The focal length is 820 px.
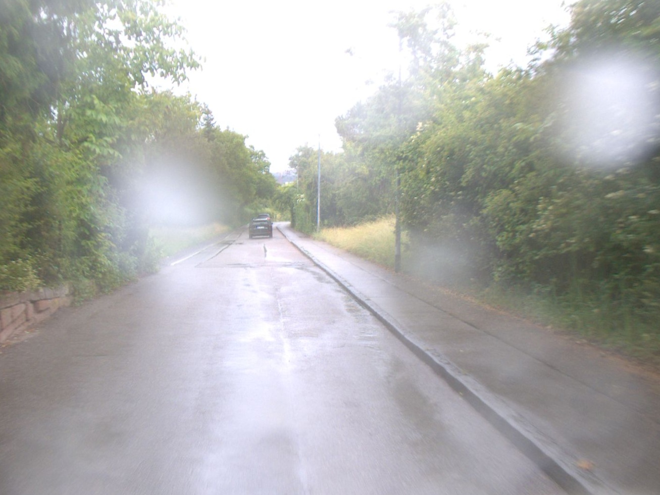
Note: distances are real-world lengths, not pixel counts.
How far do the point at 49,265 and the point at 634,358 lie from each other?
26.5ft

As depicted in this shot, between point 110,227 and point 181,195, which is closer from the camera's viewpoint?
point 110,227

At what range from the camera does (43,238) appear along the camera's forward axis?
11.9 meters

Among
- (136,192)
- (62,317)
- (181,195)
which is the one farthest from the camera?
(181,195)

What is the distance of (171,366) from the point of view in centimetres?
852

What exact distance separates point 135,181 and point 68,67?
1048 cm

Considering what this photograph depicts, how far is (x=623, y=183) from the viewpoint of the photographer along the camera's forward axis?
7994 millimetres

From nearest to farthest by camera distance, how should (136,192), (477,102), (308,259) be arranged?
1. (477,102)
2. (136,192)
3. (308,259)

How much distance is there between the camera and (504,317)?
11499 millimetres

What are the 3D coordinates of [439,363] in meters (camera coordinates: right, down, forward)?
(1.12, 1.14, 8.55)

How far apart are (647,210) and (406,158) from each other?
10.4 metres

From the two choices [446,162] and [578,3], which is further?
[446,162]

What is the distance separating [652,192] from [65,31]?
20.9ft

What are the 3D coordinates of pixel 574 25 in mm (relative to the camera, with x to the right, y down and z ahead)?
(2187, -1898, 7394)

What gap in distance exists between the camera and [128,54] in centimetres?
1469

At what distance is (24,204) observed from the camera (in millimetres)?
9531

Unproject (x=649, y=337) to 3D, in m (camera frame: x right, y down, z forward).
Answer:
(3.19, 0.85, 8.41)

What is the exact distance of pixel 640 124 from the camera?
24.0 ft

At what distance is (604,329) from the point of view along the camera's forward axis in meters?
9.10

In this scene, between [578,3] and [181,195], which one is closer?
[578,3]

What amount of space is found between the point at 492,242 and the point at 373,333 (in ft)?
12.4

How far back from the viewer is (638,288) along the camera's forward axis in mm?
8909

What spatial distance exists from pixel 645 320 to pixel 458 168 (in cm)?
601
